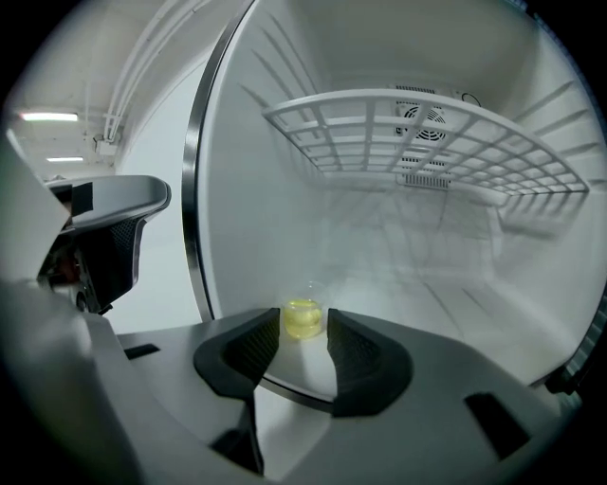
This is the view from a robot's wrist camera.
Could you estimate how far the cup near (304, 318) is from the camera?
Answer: 0.108 meters, roughly.
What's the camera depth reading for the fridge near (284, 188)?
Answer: Somewhere near 0.117 meters.
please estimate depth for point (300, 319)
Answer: 0.110 meters or so.
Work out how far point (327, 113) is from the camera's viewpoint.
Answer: Somewhere near 0.209 meters.
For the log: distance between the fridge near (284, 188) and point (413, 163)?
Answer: roughly 0.159 meters
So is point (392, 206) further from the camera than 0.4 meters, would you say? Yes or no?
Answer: No
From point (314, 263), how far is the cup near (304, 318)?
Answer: About 0.105 meters, straight-line.
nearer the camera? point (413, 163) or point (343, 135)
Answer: Point (413, 163) is closest.
